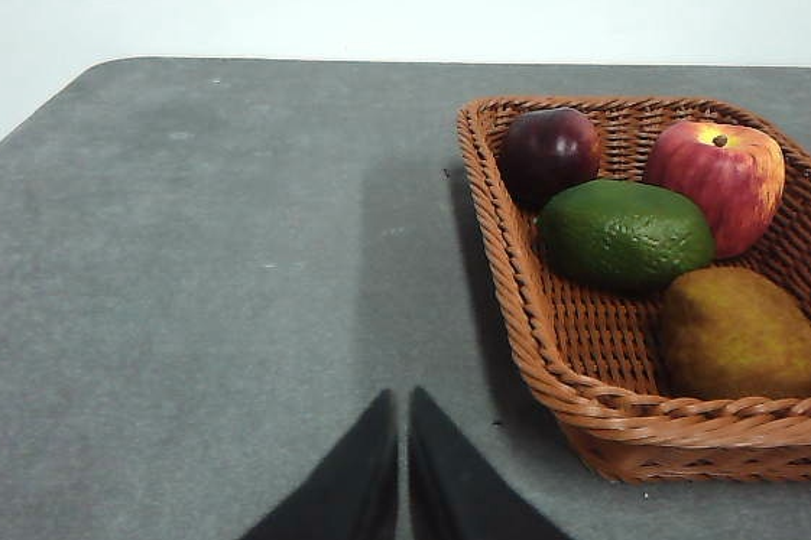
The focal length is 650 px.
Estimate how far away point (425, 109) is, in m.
0.590
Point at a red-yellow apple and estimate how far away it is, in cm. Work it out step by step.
Pixel: (726, 166)
Edges: (674, 124), (768, 222)
Span in the image = √((768 - 674)² + (222 - 124)²) = 136 px
True span ≈ 7.1 cm
Distance from the camera = focal length × true span / span in the image = 650 × 7.1 / 136 = 33.9 cm
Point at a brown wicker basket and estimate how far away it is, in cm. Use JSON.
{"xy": [584, 342], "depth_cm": 30.9}
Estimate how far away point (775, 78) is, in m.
0.683
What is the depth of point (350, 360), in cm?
30.6
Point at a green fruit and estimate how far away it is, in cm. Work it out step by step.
Pixel: (616, 234)
Edges: (625, 181), (625, 290)
Span in the image = 290 - 181 = 109 px
True span ≈ 5.7 cm
Distance from the camera = focal length × true span / span in the image = 650 × 5.7 / 109 = 34.0 cm
